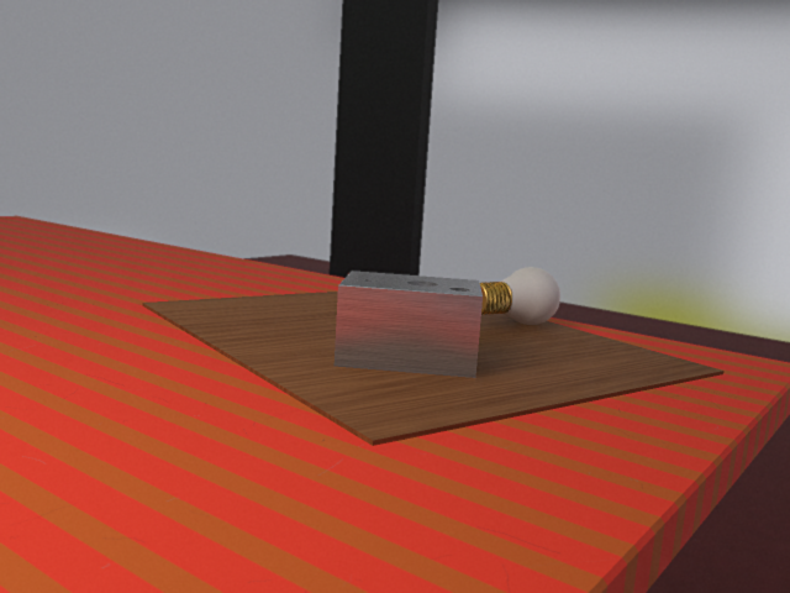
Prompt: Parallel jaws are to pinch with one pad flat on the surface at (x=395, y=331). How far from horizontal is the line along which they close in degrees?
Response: Roughly 0 deg

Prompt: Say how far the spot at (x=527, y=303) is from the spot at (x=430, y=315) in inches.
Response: Roughly 6.5 inches

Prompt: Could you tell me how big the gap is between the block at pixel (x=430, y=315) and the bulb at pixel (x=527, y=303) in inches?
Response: Roughly 2.8 inches

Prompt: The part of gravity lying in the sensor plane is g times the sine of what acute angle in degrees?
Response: Roughly 80 deg

